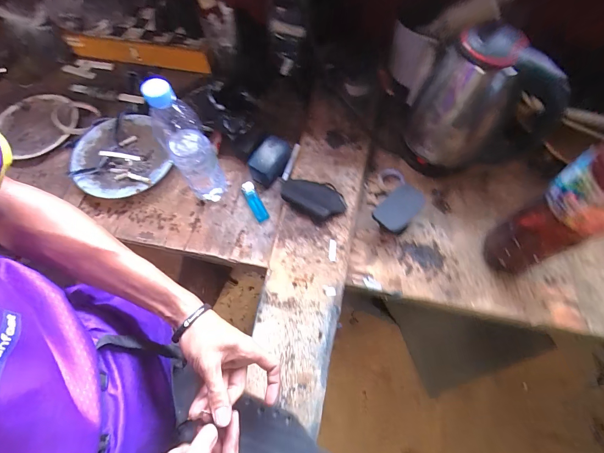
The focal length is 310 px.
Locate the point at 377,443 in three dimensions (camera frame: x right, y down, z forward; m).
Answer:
(0.271, 0.775, 1.119)

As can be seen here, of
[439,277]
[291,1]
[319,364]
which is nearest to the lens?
[319,364]

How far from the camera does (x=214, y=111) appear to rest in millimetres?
587

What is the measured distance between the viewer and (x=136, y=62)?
740mm

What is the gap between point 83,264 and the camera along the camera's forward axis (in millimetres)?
355

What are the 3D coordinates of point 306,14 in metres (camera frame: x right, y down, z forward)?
(0.010, -0.407, 0.601)

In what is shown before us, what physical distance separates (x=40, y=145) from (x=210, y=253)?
458 mm

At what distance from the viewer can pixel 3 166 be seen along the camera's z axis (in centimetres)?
28.9

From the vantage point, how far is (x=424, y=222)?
551mm

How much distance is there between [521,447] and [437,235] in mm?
1040

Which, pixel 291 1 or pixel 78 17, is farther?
pixel 78 17

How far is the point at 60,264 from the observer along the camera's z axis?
35.4 cm

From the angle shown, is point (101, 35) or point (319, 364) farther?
point (101, 35)

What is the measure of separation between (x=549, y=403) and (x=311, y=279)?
114.6 centimetres

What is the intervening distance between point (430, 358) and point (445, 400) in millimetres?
149

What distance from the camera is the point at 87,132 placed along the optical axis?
63.2cm

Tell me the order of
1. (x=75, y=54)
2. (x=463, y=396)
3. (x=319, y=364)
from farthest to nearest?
(x=463, y=396) → (x=75, y=54) → (x=319, y=364)

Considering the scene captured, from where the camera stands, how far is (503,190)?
1.890 feet

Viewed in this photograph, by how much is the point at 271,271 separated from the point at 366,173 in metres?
0.25

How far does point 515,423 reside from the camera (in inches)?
42.57

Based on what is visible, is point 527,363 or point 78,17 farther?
point 527,363

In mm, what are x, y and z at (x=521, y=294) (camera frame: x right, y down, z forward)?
(346, 108, 494)

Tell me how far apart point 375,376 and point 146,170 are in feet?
3.44
